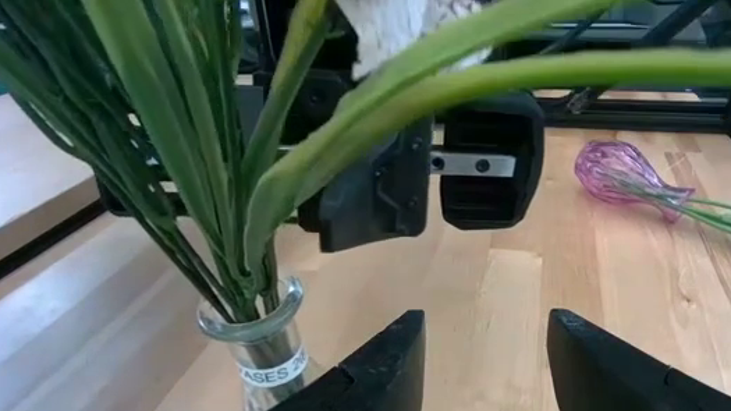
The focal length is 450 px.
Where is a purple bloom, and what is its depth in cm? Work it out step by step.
Location: (617, 176)
Edge pixels: (582, 152), (678, 209)
Span in the image = √((678 - 582)² + (209 - 152)²) = 112 px
Real span ≈ 10.7 cm
Depth = focal length × real span / span in the image = 450 × 10.7 / 112 = 43.0 cm
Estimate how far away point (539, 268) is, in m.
0.386
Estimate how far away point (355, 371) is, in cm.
7.3
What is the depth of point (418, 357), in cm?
9.0
